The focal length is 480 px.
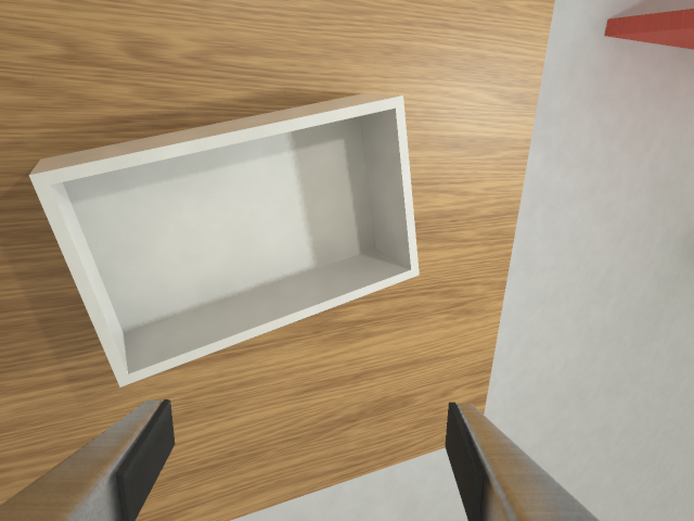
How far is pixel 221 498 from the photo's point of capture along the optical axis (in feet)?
1.420

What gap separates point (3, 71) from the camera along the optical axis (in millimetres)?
269

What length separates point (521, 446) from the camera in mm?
2275

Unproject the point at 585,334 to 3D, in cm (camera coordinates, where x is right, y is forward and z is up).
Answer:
(111.0, 221.6, -34.6)

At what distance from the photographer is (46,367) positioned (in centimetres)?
32.9

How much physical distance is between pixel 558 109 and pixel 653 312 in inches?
53.07

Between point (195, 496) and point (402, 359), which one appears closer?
point (195, 496)

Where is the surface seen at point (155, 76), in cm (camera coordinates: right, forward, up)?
(-12.2, 30.3, 11.7)

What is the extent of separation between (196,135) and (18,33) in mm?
109

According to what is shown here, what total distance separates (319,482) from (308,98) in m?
0.368

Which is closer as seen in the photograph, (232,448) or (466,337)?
(232,448)

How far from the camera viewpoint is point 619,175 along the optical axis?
6.437ft

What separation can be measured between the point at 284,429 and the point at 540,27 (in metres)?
0.431

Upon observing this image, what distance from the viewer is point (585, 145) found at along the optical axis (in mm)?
1816

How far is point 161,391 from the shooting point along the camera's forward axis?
0.373 meters

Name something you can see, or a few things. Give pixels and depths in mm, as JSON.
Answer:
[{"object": "bin", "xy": [232, 227], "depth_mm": 354}]

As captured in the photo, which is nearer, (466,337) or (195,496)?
(195,496)

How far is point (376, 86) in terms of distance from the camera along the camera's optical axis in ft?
1.221
